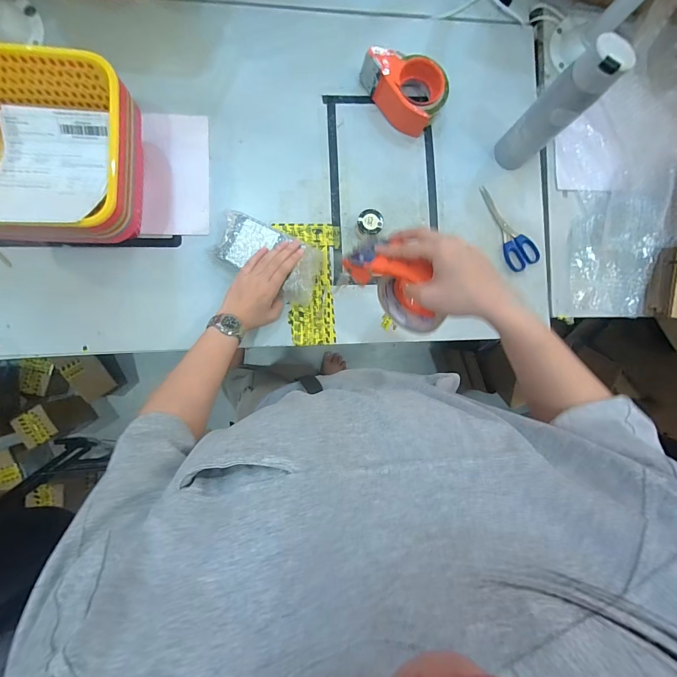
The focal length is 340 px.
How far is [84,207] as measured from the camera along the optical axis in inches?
17.64

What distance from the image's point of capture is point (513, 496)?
0.673 ft

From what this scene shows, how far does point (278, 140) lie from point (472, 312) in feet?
1.59

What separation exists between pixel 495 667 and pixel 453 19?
2.925 ft

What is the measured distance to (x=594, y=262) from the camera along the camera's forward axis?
25.36 inches

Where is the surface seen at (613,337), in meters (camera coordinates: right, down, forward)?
(1.036, -0.005, 1.286)

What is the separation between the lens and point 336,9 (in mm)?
633

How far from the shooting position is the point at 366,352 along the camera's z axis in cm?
134.5

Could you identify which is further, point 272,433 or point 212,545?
point 272,433

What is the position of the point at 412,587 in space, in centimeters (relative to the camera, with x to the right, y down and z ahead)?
(3.5, 11.7, 16.1)

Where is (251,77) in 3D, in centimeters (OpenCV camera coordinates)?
(-15.5, -46.4, 60.7)

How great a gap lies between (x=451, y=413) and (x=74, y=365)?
1.25 m

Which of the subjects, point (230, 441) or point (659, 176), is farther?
point (659, 176)

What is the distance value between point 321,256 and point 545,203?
44.5cm

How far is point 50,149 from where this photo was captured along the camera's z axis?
1.610 feet

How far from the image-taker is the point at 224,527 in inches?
8.21

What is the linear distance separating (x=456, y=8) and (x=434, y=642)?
0.90 metres

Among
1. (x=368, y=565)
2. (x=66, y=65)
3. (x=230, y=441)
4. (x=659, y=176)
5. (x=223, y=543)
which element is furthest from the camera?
(x=659, y=176)

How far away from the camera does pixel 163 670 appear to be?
6.05 inches

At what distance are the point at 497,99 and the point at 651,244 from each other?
0.39 meters

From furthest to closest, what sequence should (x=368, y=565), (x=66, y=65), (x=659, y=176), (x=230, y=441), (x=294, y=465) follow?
(x=659, y=176) > (x=66, y=65) > (x=230, y=441) > (x=294, y=465) > (x=368, y=565)

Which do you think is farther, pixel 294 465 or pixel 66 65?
pixel 66 65

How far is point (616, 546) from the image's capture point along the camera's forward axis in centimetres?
17.6
